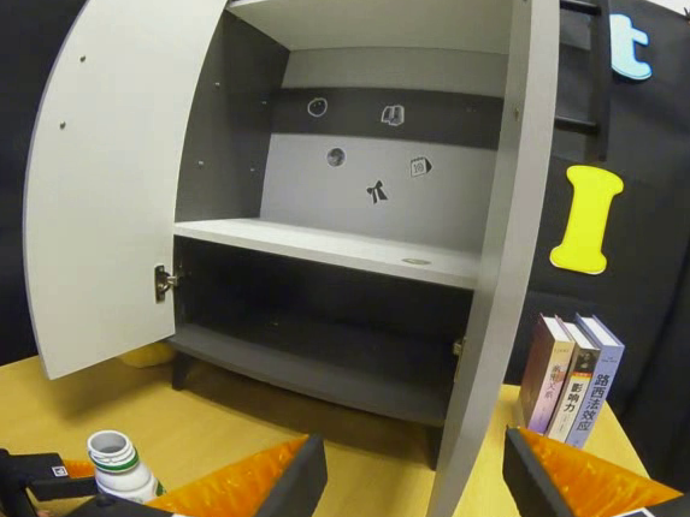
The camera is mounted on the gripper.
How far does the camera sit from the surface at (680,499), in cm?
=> about 4.9cm
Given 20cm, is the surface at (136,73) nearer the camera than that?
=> no
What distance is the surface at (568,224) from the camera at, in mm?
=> about 860mm
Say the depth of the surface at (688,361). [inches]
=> about 27.4in
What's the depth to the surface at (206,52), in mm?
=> about 516mm
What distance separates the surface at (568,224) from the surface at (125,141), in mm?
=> about 972mm
